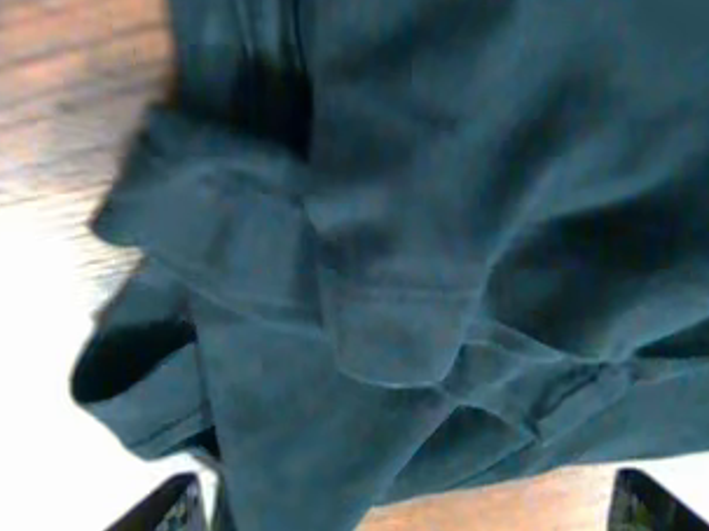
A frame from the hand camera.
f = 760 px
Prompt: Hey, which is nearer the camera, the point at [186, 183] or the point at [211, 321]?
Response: point at [186, 183]

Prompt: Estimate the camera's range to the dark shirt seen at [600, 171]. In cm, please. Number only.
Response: 15.9

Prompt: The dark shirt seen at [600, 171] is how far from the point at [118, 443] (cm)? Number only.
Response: 14.2

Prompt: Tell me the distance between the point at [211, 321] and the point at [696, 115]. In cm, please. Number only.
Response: 11.6

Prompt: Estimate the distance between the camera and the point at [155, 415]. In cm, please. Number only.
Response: 18.3

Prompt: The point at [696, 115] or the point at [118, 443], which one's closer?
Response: point at [696, 115]

